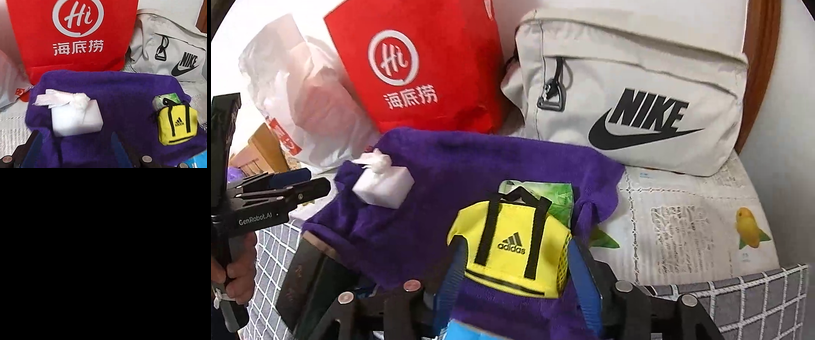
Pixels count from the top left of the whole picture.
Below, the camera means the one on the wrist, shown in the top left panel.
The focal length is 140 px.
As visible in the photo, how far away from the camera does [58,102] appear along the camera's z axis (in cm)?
21.2

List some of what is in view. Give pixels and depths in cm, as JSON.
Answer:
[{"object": "white tissue pack", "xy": [77, 119], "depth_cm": 20.4}]

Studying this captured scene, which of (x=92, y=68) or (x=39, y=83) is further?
(x=92, y=68)

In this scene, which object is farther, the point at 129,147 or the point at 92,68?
the point at 92,68

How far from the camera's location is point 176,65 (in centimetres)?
33.0

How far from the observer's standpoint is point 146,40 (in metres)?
0.314

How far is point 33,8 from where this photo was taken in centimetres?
16.6

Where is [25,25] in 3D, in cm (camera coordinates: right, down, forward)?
(-12.2, -10.1, 18.0)

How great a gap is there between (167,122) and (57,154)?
0.202m

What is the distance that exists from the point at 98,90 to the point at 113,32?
0.125m

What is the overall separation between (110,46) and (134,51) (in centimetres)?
9.1

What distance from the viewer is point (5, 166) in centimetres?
5.0

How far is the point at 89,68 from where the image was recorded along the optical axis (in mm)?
293

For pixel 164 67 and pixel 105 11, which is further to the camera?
pixel 164 67

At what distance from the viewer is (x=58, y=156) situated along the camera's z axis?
0.575 ft

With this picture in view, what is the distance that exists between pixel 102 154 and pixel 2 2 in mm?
375

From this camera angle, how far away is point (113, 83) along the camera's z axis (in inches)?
11.89

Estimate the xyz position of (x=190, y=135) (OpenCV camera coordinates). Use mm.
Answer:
(193, 101, 231)
